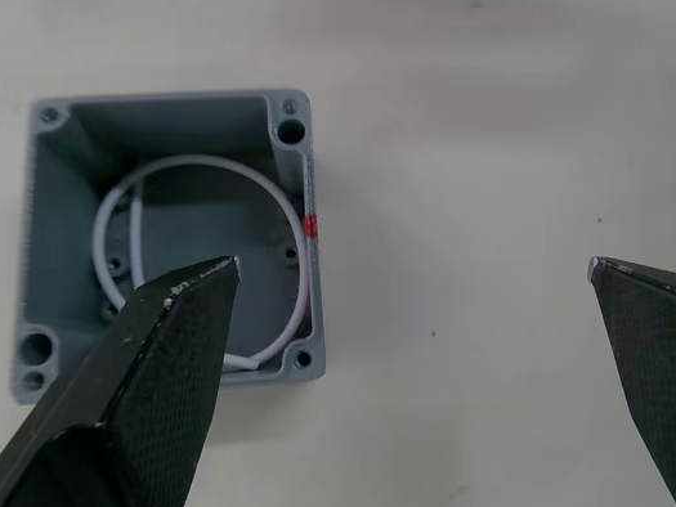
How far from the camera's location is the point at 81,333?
0.145m

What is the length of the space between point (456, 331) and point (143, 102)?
0.386 ft

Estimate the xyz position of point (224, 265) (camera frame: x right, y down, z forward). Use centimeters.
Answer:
(-2.1, 0.2, 9.6)

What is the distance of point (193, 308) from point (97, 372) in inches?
0.76

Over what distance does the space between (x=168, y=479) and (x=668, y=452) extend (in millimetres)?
71

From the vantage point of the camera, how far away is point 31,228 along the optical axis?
135 mm

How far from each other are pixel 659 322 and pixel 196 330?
2.83 inches

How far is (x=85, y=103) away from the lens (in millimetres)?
139

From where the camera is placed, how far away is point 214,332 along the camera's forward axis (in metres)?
0.088

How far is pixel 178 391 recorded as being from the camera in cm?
7.2

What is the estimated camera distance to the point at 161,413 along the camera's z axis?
6.8cm

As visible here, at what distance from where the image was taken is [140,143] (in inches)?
6.41

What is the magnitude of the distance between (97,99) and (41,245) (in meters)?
0.041

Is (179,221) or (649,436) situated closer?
(649,436)

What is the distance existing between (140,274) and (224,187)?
3.9 cm

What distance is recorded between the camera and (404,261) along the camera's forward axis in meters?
0.173

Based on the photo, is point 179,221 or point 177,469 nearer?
point 177,469

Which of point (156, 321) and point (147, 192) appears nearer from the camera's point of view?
point (156, 321)

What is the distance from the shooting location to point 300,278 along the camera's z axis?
15.4 cm

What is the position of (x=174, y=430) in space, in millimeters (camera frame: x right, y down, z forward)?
(-22, 24, 71)

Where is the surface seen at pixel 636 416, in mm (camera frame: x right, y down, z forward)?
(50, 27, 82)
